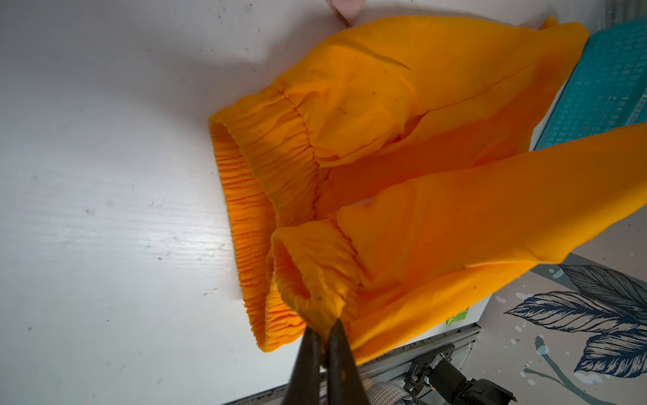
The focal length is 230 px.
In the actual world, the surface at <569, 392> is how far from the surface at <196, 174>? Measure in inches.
Approximately 36.4 in.
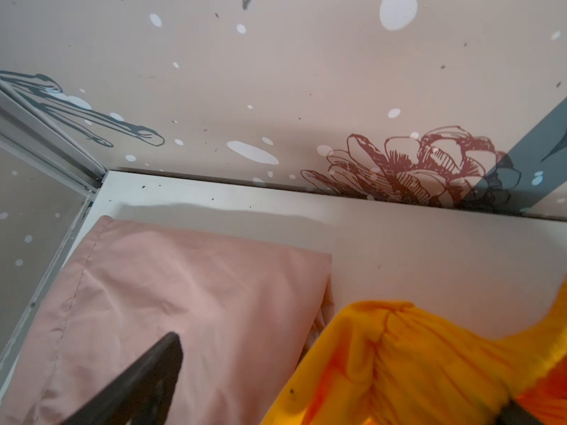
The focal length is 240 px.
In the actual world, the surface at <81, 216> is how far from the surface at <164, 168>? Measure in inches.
Approximately 6.2 in.
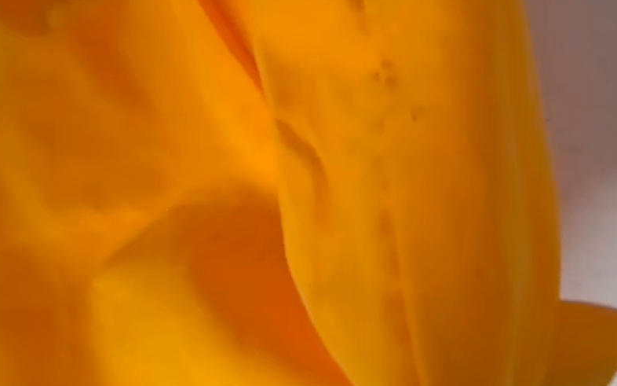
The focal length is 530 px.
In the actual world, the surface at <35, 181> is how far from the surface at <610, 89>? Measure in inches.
Approximately 7.8 in.
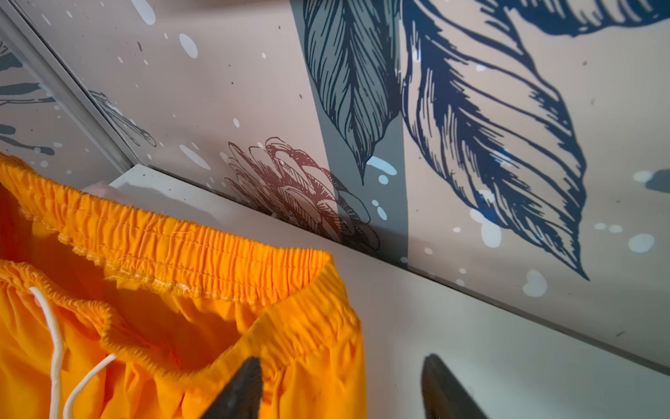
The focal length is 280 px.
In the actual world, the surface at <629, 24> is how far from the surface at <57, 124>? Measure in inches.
Approximately 30.4 in.
